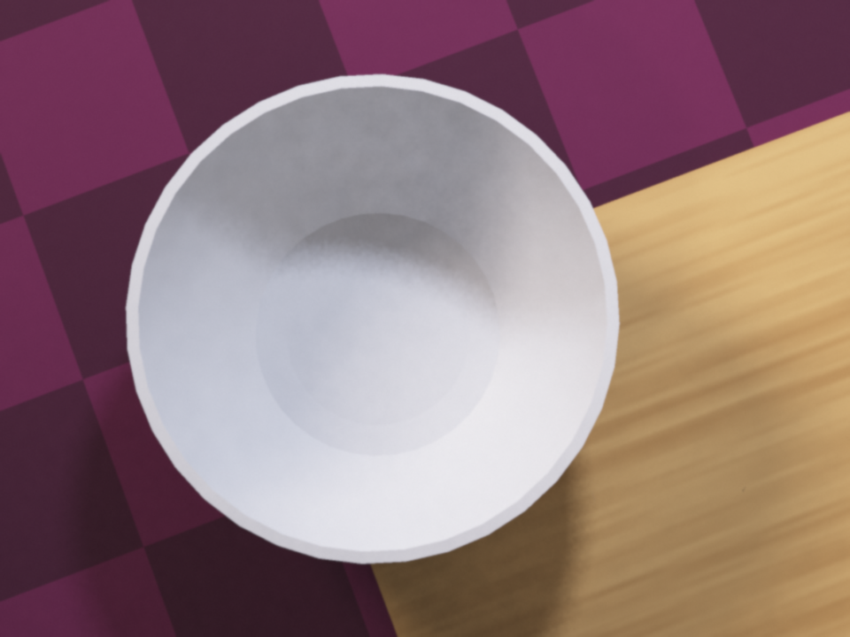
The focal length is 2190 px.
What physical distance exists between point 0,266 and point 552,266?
0.151m

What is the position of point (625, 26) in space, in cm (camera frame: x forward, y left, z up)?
(60.2, -5.5, 8.1)

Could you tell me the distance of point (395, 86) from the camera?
55.7 centimetres

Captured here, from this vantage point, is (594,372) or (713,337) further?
(713,337)

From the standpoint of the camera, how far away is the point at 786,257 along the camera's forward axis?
59.3cm

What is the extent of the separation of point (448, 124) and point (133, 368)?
10.3 cm

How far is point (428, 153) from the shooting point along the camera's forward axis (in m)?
0.578

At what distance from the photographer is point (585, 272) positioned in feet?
1.837

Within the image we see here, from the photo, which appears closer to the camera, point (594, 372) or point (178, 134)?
point (594, 372)

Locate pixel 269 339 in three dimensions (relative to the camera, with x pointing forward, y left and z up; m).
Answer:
(0.588, 0.042, -0.006)

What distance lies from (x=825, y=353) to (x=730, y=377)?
2.6 cm

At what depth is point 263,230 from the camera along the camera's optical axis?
0.585m

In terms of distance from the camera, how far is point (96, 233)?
598 mm

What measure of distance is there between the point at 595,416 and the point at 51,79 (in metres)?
0.181

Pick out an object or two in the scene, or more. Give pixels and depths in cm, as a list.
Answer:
- bowl (372,318): 58.9 cm

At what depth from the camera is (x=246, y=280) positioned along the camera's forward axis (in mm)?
586

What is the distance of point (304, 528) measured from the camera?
0.553 metres
